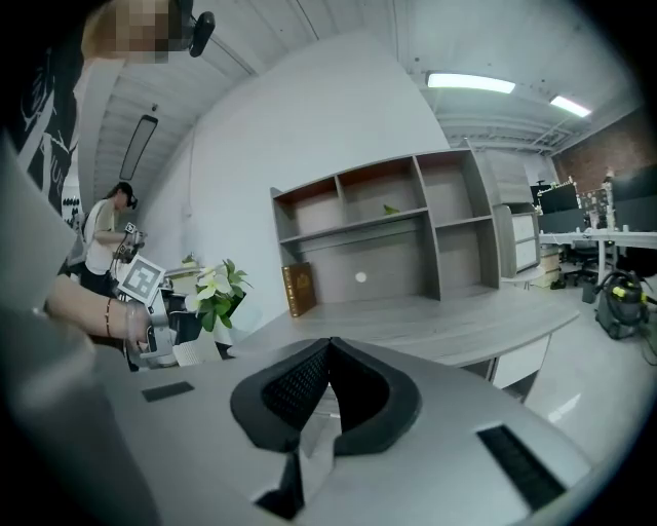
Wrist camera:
Can you see the flowers?
Yep.

Tell me the distance between the surface at <284, 247> and the surface at <462, 199>. (in mm)
831 mm.

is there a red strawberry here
Nope.

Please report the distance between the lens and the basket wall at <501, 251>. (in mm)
Can't see any basket wall.

